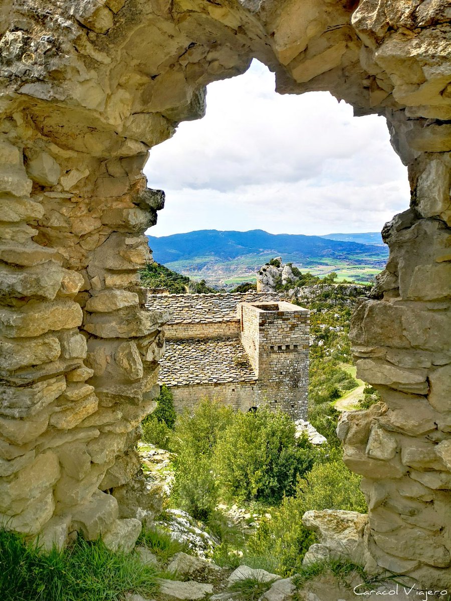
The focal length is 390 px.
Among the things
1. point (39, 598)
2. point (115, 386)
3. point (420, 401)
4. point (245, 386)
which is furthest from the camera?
point (245, 386)

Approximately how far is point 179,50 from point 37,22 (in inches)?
40.2

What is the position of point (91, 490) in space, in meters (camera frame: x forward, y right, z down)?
(3.39, -1.16, 1.65)

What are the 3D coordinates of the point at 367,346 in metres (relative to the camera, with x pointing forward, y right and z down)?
(3.12, 1.14, 0.37)

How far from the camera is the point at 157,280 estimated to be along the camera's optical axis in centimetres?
2583

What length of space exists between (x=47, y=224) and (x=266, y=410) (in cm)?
899

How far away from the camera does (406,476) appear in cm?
301

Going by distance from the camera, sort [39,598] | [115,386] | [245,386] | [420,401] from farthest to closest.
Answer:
[245,386], [115,386], [420,401], [39,598]

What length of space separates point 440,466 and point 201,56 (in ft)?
11.9

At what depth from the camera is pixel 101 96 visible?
114 inches

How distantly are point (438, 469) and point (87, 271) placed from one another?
3.28 metres

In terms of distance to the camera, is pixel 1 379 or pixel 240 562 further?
pixel 240 562

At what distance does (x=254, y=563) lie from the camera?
4.00 m

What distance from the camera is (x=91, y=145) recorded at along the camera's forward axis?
328 centimetres

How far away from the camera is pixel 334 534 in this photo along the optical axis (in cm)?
372

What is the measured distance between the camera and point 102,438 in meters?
3.53

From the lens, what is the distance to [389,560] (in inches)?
121

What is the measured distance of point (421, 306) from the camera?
286cm

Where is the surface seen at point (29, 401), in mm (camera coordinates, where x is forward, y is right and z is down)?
(2824, -1422, 736)

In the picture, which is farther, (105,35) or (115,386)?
(115,386)

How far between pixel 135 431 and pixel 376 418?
7.85 ft

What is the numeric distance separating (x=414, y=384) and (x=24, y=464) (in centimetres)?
295

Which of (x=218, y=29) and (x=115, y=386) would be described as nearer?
(x=218, y=29)
